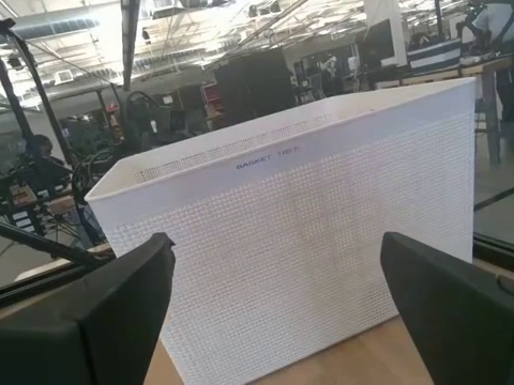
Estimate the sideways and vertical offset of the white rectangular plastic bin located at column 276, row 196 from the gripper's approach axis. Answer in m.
0.008 meters right and 0.046 meters down
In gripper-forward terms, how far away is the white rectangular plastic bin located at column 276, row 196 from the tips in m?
approx. 0.169 meters
